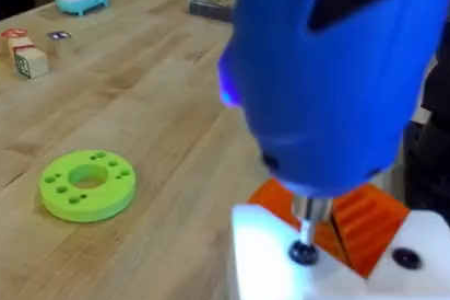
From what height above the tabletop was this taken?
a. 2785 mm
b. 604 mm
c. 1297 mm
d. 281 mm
d
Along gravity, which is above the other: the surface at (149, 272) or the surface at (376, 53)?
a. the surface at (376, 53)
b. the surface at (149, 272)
a
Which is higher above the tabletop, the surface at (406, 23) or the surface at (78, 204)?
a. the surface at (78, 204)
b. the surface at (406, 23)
b
